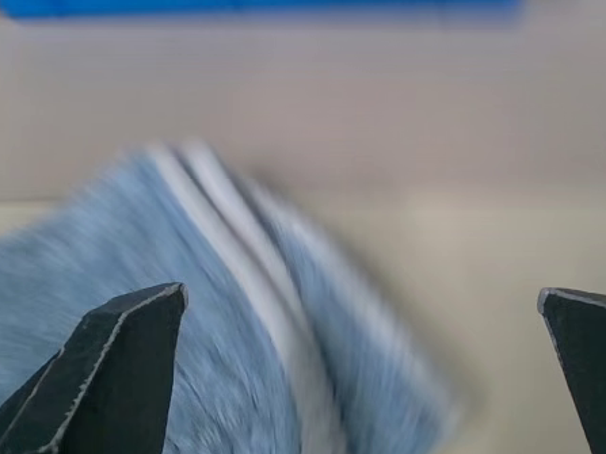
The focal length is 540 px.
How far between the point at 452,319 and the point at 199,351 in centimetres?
7.3

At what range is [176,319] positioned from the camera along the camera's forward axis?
9.8 centimetres

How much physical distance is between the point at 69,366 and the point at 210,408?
0.083m

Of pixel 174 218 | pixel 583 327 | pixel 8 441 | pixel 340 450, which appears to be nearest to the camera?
pixel 8 441

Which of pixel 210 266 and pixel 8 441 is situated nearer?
pixel 8 441

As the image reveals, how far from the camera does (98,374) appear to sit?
66 mm

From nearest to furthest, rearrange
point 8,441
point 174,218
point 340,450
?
point 8,441 → point 340,450 → point 174,218

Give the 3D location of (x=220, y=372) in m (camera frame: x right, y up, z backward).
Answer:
(-0.023, -0.040, -0.148)

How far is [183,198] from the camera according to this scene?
0.193 metres

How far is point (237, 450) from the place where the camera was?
13.7cm

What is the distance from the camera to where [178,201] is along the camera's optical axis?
0.631 feet

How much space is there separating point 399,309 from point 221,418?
5.9cm

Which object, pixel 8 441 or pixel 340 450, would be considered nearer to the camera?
pixel 8 441

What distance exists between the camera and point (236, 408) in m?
0.143

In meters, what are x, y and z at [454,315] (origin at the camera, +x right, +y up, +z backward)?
(0.044, -0.026, -0.153)

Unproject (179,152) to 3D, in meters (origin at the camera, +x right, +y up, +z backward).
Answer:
(-0.048, 0.029, -0.212)

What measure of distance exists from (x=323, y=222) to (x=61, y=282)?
0.295 ft

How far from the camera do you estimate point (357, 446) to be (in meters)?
0.136

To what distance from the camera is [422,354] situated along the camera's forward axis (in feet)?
0.480

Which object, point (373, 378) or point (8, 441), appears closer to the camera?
point (8, 441)

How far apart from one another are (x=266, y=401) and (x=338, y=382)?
2.1cm

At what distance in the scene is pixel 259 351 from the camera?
0.152m
